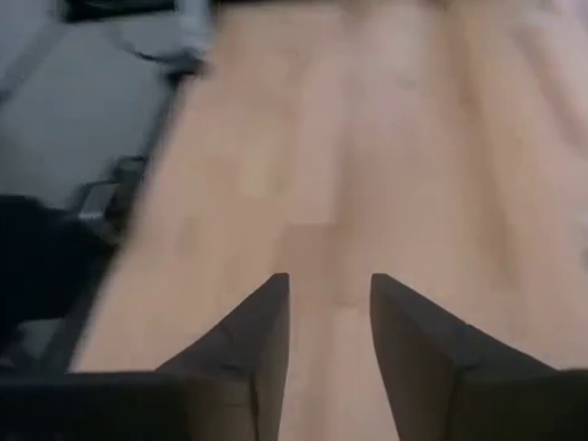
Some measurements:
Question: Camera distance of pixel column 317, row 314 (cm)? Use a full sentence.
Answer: Looking through the camera, pixel column 317, row 314 is about 30.2 cm away.

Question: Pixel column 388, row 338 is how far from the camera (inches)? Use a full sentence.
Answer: Measured from the camera, pixel column 388, row 338 is 3.5 in away.

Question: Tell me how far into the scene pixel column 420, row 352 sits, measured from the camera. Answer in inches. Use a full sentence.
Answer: In this image, the depth of pixel column 420, row 352 is roughly 2.9 in.

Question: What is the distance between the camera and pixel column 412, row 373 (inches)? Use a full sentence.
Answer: Pixel column 412, row 373 lies at roughly 3.1 in from the camera.

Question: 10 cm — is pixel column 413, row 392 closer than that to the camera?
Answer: yes

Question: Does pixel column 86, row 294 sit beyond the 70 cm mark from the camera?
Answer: no

